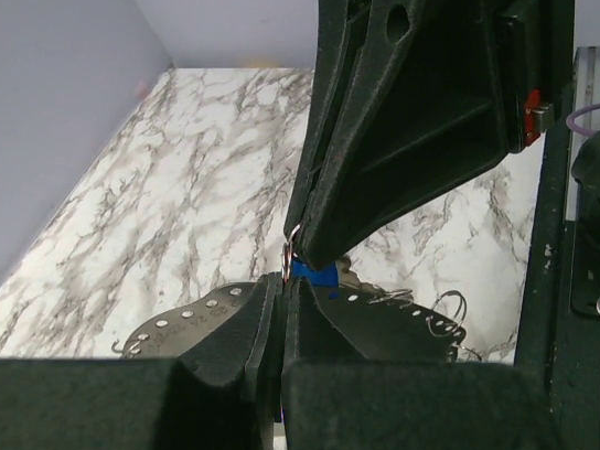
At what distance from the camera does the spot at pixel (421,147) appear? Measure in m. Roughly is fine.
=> 0.16
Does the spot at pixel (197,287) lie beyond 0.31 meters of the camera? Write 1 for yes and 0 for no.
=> 1
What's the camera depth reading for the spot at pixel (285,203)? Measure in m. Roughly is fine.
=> 0.59
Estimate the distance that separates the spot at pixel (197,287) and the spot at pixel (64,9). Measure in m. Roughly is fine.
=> 0.52
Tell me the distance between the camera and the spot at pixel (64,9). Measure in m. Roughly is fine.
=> 0.70
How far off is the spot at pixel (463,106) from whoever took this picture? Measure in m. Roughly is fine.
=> 0.14
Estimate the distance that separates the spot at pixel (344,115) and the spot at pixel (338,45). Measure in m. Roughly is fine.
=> 0.02
